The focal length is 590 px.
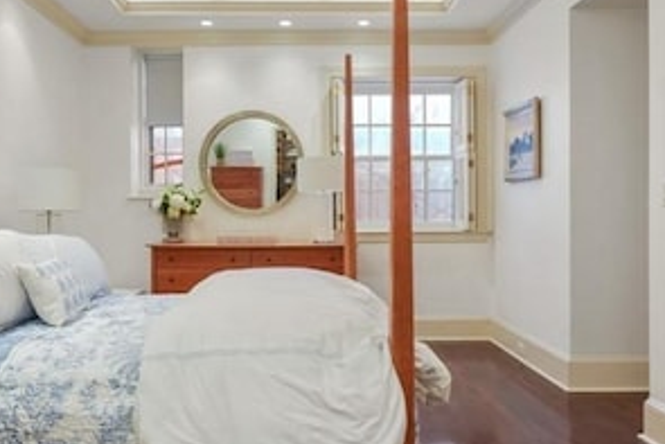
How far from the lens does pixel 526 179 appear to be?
14.4ft

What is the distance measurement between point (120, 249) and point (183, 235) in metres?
0.54

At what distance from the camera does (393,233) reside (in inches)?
72.8

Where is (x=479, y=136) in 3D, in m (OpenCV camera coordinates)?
(1.20, -0.72, 5.08)

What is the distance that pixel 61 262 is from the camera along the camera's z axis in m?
2.50

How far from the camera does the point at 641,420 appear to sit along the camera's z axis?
3234mm

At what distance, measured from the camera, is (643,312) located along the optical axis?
12.5 feet

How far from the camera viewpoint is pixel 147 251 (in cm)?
482

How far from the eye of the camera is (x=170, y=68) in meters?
4.99

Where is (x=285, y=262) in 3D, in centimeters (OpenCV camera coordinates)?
(-38, 30, 443)

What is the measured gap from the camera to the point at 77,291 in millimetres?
2471

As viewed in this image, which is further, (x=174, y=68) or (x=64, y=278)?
(x=174, y=68)

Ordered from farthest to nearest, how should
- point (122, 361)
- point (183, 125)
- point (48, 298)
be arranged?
point (183, 125) > point (48, 298) > point (122, 361)

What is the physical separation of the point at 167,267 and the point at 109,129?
133cm

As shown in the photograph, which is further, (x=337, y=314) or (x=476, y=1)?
(x=476, y=1)

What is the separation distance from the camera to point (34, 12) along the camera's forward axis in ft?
12.9

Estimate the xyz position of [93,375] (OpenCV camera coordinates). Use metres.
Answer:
(-0.72, 0.46, 1.72)

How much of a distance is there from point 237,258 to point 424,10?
2.36 metres

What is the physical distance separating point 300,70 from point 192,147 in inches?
43.9

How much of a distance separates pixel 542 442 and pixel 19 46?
3.82m

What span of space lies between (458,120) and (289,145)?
1.49m

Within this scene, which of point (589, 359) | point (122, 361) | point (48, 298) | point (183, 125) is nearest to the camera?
point (122, 361)

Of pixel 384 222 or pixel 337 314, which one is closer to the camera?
pixel 337 314
